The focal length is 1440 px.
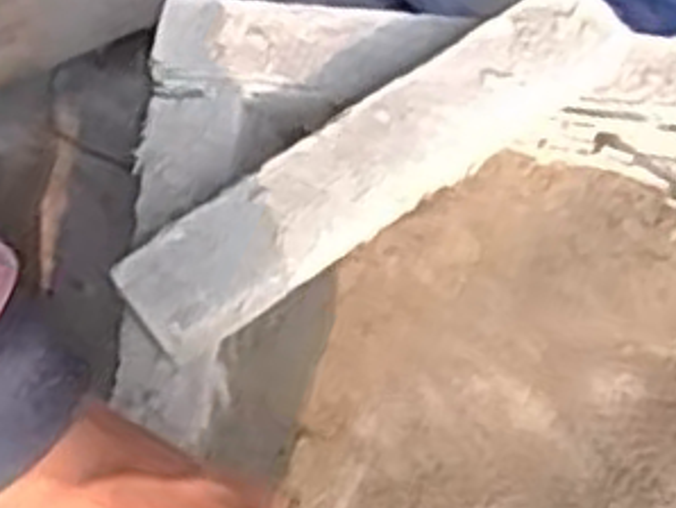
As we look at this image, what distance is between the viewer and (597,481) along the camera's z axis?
946 millimetres

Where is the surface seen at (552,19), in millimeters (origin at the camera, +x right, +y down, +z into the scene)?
(107, -117, 709)

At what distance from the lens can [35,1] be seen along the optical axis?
1019 millimetres

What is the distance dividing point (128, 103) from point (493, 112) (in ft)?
1.63

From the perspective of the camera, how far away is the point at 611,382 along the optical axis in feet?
3.07

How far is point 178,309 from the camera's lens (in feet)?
2.17

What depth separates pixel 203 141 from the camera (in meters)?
0.73

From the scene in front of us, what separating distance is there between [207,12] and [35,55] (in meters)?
0.33

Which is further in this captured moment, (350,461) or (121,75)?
(121,75)

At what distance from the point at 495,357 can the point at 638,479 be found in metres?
0.13

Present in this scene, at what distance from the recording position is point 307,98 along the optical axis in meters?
0.74

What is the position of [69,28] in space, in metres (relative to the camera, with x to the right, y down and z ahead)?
(-0.193, -0.162, 1.043)

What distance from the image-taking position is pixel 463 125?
0.69 metres

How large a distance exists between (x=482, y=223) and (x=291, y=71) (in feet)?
0.52

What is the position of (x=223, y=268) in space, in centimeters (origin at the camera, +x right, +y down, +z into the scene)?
(-5.2, 0.7, 66.7)

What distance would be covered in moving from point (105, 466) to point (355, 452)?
1.727ft

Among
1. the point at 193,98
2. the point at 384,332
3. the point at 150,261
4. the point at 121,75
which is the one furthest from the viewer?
the point at 121,75

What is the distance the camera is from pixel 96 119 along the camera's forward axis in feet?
3.70

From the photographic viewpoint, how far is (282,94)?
743 millimetres

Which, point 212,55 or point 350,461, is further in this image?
point 350,461

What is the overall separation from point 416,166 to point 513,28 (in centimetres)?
9.1

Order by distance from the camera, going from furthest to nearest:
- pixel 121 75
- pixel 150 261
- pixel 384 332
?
1. pixel 121 75
2. pixel 384 332
3. pixel 150 261
